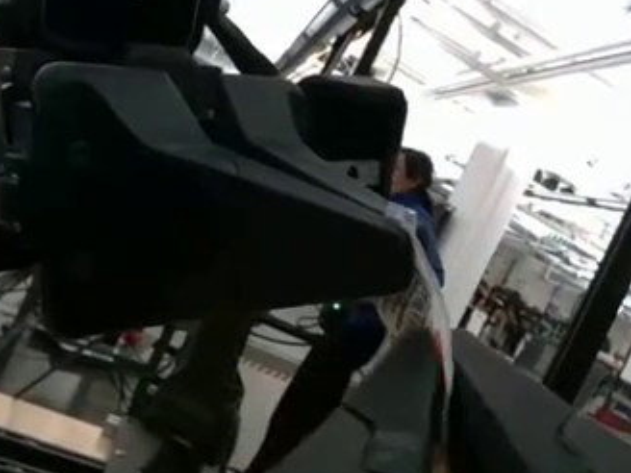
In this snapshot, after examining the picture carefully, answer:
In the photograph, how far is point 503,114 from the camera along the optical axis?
465.5cm

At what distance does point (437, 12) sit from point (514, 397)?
438.3 centimetres

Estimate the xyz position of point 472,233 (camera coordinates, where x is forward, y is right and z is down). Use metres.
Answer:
(4.112, 1.060, -0.019)

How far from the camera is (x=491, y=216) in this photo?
4.094 metres

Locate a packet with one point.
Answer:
(431, 293)

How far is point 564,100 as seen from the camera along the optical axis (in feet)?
13.589

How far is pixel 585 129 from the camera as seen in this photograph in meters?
4.267

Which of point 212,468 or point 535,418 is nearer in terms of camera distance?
point 535,418

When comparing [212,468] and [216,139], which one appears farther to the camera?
[212,468]

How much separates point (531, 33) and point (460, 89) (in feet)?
2.687

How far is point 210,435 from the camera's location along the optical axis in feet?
2.079

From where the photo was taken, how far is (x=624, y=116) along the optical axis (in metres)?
3.905

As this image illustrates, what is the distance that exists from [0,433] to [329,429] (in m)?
0.702

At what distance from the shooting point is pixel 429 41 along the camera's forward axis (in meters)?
4.361

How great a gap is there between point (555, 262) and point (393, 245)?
16.050 feet

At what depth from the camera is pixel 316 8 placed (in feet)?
12.921

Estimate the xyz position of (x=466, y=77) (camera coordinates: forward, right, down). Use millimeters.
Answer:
(4457, 1102, -1149)
